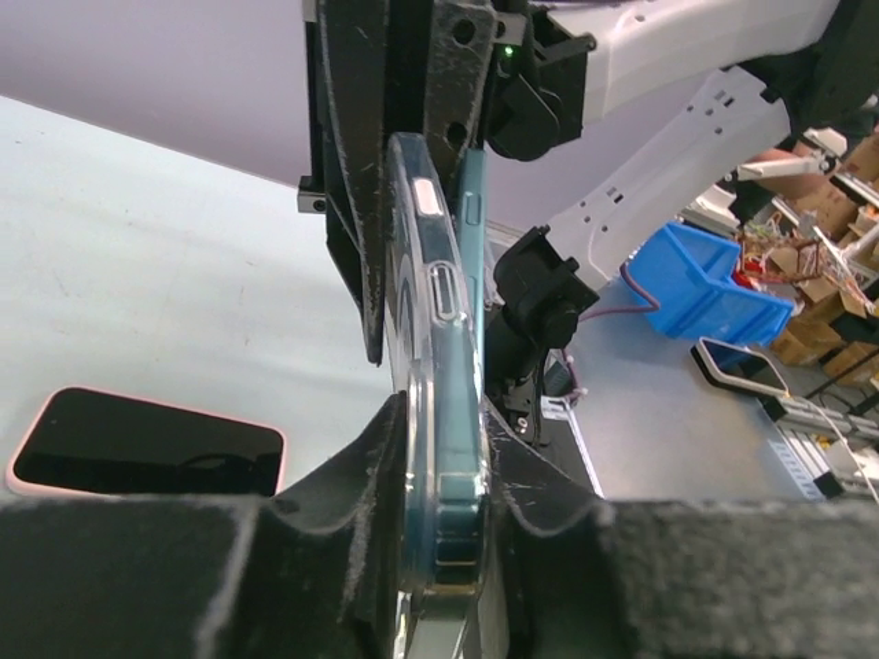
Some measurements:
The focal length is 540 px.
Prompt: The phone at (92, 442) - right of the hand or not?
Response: no

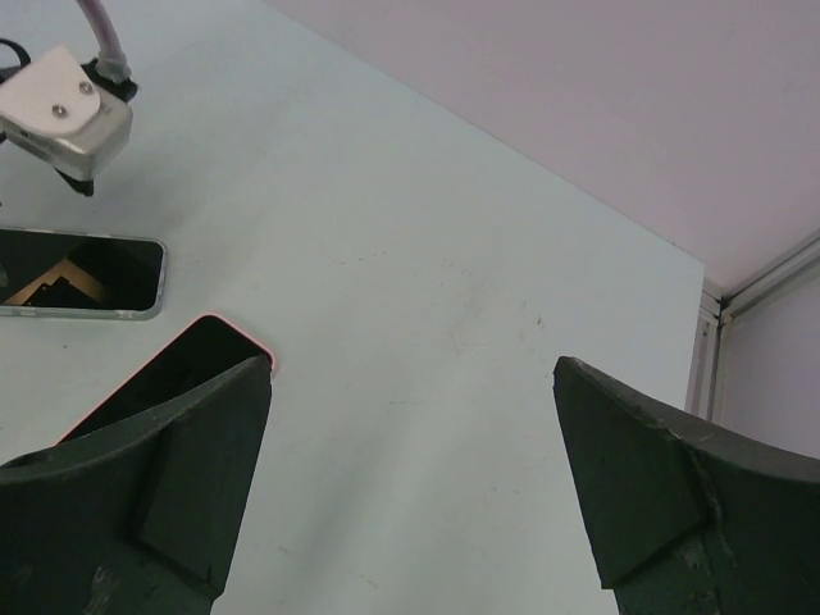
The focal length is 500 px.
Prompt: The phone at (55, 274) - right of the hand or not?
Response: no

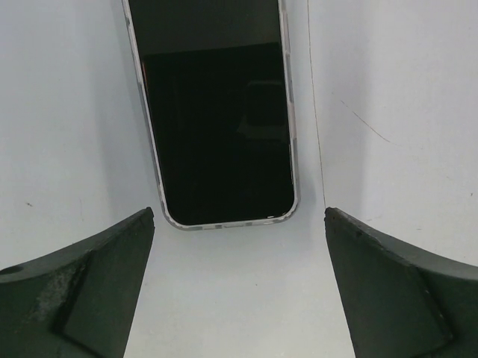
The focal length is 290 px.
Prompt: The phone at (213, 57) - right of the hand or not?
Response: no

